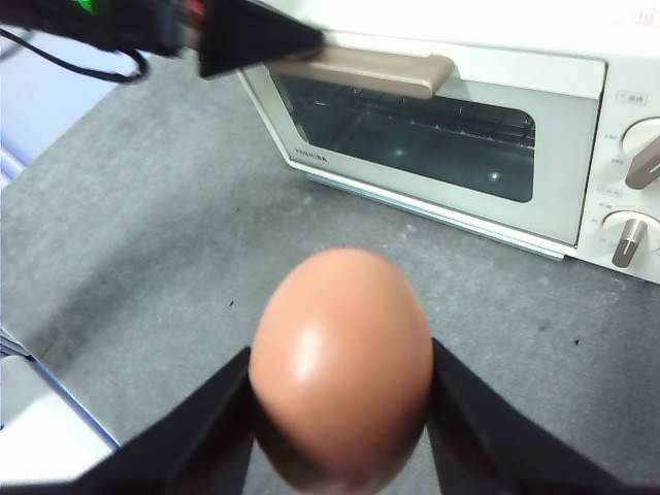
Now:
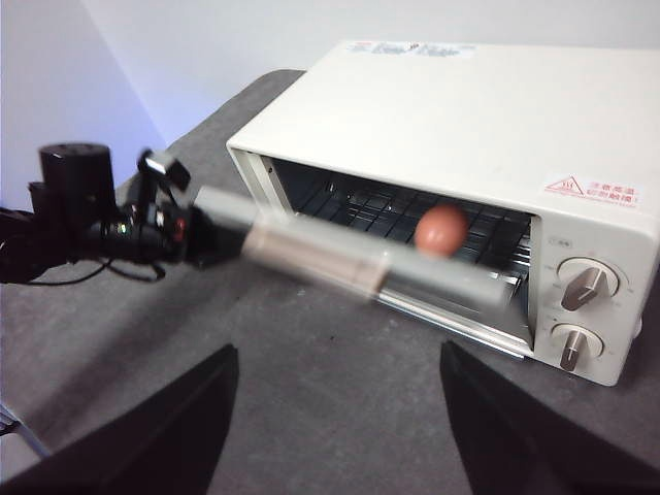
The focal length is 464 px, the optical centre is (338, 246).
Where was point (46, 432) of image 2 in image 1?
[46, 353]
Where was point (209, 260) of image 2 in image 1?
hidden
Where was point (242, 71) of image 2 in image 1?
out of view
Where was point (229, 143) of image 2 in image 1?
hidden
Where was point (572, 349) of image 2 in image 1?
[630, 240]
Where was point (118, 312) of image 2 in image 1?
[112, 229]
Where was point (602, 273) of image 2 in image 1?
out of view
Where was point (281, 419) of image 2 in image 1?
hidden
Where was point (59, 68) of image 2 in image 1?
out of view
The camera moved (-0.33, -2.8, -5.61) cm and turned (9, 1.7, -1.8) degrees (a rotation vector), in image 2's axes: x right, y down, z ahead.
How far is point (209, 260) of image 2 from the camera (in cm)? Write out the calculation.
In image 1: hidden, so can't triangulate
Depth ≈ 49.6 cm
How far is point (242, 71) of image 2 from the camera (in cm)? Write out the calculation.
In image 1: out of view, so can't triangulate
Depth ≈ 107.1 cm
